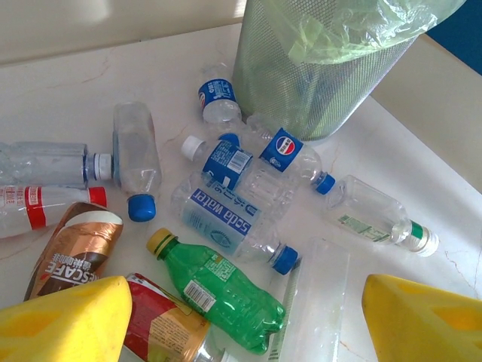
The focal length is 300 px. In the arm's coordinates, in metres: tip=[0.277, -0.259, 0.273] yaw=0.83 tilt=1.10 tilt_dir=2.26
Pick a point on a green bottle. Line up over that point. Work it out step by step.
Green bottle: pixel (209, 283)
Where the gripper would land: (185, 355)
Gap right in the picture ≈ 0.016 m
Gap up in the picture ≈ 0.061 m
Picture right, in the arm's axes = (cos(yaw), sin(yaw)) = (cos(0.83), sin(0.83)) = (0.675, 0.738)
Picture up, in the arm's axes = (-sin(yaw), cos(yaw)) = (-0.738, 0.675)
Move = gap right * picture right + gap up * picture up = 0.016 * (0.675, 0.738) + 0.061 * (-0.738, 0.675) = (-0.034, 0.053) m
Goal = tip + move = (0.277, -0.259) + (-0.034, 0.053) = (0.243, -0.206) m
Distance to move = sqrt((-0.034)^2 + 0.053^2) = 0.063 m
Lined up already (within 0.02 m)? 0.063 >= 0.02, so no
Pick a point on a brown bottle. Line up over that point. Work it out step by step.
Brown bottle: pixel (72, 259)
Where the gripper would land: (185, 355)
Gap right in the picture ≈ -0.111 m
Gap up in the picture ≈ 0.073 m
Picture right, in the arm's axes = (cos(yaw), sin(yaw)) = (cos(0.83), sin(0.83)) = (0.675, 0.738)
Picture up, in the arm's axes = (-sin(yaw), cos(yaw)) = (-0.738, 0.675)
Move = gap right * picture right + gap up * picture up = -0.111 * (0.675, 0.738) + 0.073 * (-0.738, 0.675) = (-0.129, -0.033) m
Goal = tip + move = (0.277, -0.259) + (-0.129, -0.033) = (0.148, -0.292) m
Distance to move = sqrt((-0.129)^2 + (-0.033)^2) = 0.133 m
Lined up already (within 0.02 m)? 0.133 >= 0.02, so no
